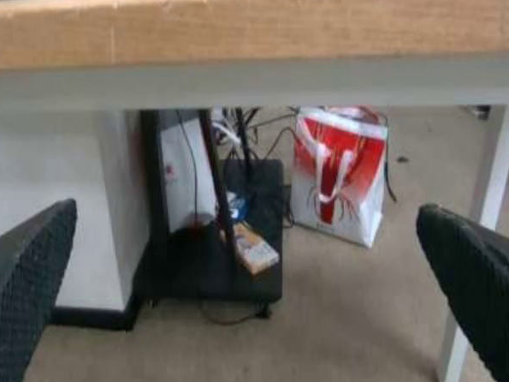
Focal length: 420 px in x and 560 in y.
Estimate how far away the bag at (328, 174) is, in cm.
131.1
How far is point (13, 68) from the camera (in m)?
0.192
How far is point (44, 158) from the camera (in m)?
0.992
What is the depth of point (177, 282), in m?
1.156
